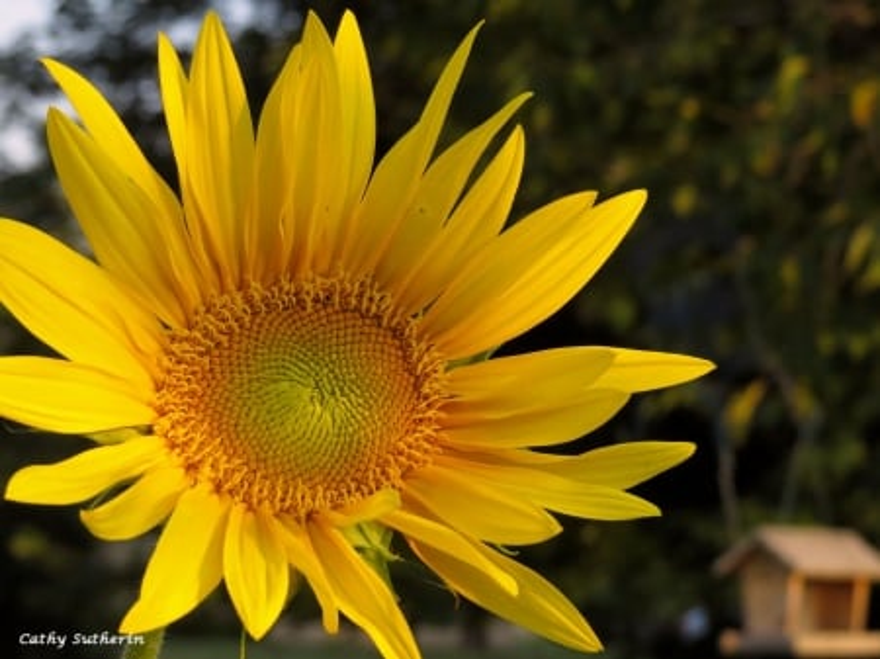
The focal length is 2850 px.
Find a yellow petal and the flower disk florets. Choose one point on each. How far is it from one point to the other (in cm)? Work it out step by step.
Yellow petal: at (218, 149), depth ~ 72.8 cm
Flower disk florets: at (300, 395), depth ~ 75.1 cm
Difference in the image plane ~ 6.6 cm
Depth difference = 75.1 - 72.8 = 2.3 cm
Straight-line distance = sqrt(difference in the image plane**2 + depth difference**2) = sqrt(6.6**2 + 2.3**2) = 7.0 cm
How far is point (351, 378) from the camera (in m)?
0.767
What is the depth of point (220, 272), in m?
0.761
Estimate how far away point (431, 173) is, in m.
0.748
